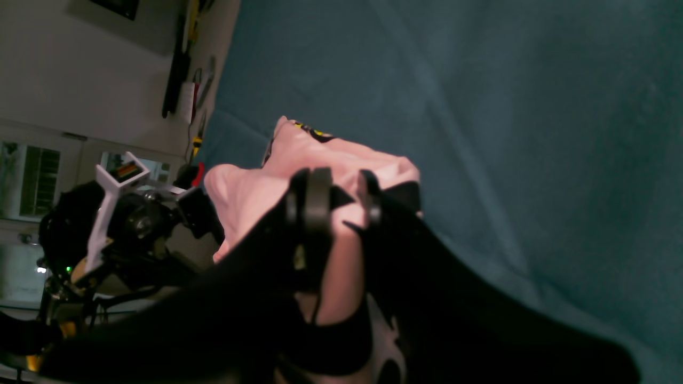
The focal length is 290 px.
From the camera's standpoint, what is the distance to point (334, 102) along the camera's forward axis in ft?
0.749

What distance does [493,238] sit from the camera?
11.7cm

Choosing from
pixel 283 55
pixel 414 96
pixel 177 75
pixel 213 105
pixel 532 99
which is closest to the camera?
pixel 532 99

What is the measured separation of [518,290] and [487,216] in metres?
0.030

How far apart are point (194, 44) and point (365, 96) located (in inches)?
35.54

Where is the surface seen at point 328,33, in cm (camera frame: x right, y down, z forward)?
(-1.1, -13.7, 25.2)

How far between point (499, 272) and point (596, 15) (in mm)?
98

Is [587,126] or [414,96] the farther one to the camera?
[414,96]

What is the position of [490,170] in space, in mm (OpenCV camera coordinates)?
(62, -9, 122)

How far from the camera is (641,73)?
9.0 centimetres

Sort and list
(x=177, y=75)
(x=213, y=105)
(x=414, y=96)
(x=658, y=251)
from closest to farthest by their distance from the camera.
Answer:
(x=658, y=251), (x=414, y=96), (x=213, y=105), (x=177, y=75)

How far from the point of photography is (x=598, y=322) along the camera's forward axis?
89mm

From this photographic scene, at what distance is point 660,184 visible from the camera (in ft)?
0.270

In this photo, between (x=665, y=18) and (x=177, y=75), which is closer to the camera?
(x=665, y=18)

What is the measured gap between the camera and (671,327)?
7.6cm

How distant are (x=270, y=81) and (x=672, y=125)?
1.107 feet

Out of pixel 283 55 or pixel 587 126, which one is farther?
pixel 283 55

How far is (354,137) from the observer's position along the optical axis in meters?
0.200

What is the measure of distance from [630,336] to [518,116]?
81mm

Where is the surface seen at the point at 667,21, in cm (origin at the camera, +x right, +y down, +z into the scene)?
(9.9, -5.2, 8.7)

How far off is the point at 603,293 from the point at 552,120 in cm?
6.0

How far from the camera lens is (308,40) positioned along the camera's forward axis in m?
0.281

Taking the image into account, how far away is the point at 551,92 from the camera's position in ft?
0.357
